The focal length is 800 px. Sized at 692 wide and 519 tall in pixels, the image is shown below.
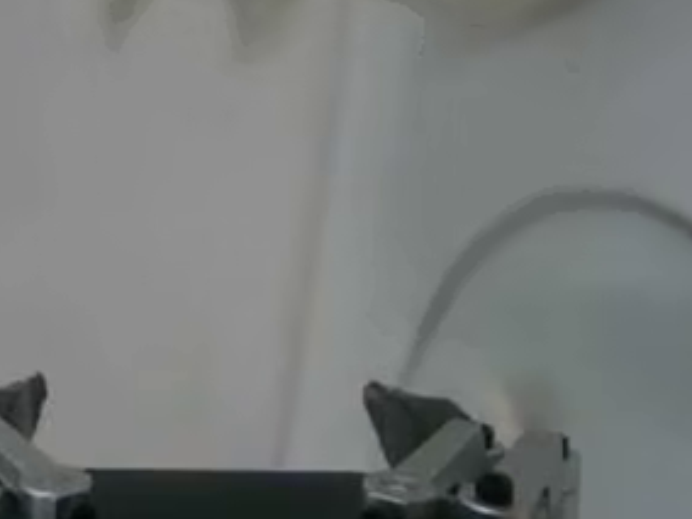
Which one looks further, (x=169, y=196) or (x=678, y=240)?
(x=169, y=196)

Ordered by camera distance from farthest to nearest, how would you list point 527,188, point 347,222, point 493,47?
point 347,222 > point 493,47 > point 527,188

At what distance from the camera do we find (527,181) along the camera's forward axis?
36.5 cm

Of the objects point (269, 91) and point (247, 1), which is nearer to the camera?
point (247, 1)

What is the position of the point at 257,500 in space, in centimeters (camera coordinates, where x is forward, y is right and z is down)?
(16.4, -1.8, 4.8)

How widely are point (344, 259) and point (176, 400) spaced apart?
0.185 m

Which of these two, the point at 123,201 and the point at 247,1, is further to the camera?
the point at 123,201

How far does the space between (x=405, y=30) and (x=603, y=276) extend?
0.261 m

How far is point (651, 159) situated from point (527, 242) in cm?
7.6

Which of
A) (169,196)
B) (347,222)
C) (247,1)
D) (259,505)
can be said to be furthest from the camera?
(169,196)

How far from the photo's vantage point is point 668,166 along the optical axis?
11.26 inches

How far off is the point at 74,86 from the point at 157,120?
72 millimetres

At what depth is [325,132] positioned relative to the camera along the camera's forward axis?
65.4 cm

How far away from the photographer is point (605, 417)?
0.303m

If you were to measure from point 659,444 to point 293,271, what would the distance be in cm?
41.5

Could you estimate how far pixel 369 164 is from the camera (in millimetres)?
551

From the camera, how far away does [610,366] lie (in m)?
0.304

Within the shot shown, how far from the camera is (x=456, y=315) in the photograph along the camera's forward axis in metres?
0.411

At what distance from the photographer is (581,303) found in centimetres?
32.1

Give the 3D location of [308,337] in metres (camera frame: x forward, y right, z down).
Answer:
(0.631, -0.032, 0.059)

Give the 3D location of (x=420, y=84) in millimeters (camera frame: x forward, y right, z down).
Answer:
(486, 42, -104)

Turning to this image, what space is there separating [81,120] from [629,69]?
0.436 metres

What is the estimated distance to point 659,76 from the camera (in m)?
0.293
